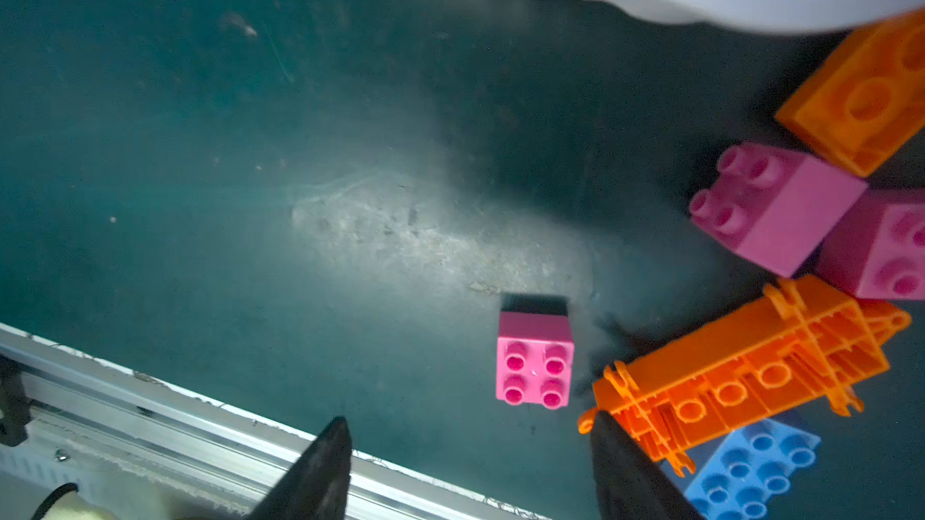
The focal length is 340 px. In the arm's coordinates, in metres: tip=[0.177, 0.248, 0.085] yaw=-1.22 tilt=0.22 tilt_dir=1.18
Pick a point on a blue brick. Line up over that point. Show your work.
Blue brick: at (749, 462)
Going straight down, the gripper lands at: (484, 301)
Error right in the image ≈ 0.117 m
Error up in the image ≈ -0.056 m
Image right, in the arm's axes = (cos(yaw), sin(yaw)) = (cos(-1.22), sin(-1.22)) = (0.344, -0.939)
Image up, in the arm's axes = (-sin(yaw), cos(yaw)) = (0.939, 0.344)
Move = error right × image right + error up × image up = 0.117 × (0.344, -0.939) + (-0.056) × (0.939, 0.344) = (-0.012, -0.129) m
New position = tip + move = (0.177, 0.248) + (-0.012, -0.129) = (0.165, 0.119) m
Distance to move = √((-0.012)² + (-0.129)²) = 0.130 m
Lined up before moving (within 0.02 m)? 0.130 ≥ 0.02, so no
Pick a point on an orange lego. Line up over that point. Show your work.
Orange lego: at (858, 106)
Going straight down, the gripper lands at: (484, 301)
Error right in the image ≈ 0.122 m
Error up in the image ≈ 0.081 m
Image right, in the arm's axes = (cos(yaw), sin(yaw)) = (cos(-1.22), sin(-1.22)) = (0.344, -0.939)
Image up, in the arm's axes = (-sin(yaw), cos(yaw)) = (0.939, 0.344)
Move = error right × image right + error up × image up = 0.122 × (0.344, -0.939) + 0.081 × (0.939, 0.344) = (0.118, -0.087) m
New position = tip + move = (0.177, 0.248) + (0.118, -0.087) = (0.295, 0.161) m
Distance to move = √(0.118² + (-0.087)²) = 0.147 m
Lined up before moving (within 0.02 m)? 0.147 ≥ 0.02, so no
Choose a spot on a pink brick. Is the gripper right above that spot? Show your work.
Pink brick: at (776, 200)
Going straight down, the gripper lands at: (484, 301)
Error right in the image ≈ 0.091 m
Error up in the image ≈ 0.055 m
Image right, in the arm's axes = (cos(yaw), sin(yaw)) = (cos(-1.22), sin(-1.22)) = (0.344, -0.939)
Image up, in the arm's axes = (-sin(yaw), cos(yaw)) = (0.939, 0.344)
Move = error right × image right + error up × image up = 0.091 × (0.344, -0.939) + 0.055 × (0.939, 0.344) = (0.083, -0.067) m
New position = tip + move = (0.177, 0.248) + (0.083, -0.067) = (0.260, 0.181) m
Distance to move = √(0.083² + (-0.067)²) = 0.107 m
Lined up (within 0.02 m)? 0.107 ≥ 0.02, so no
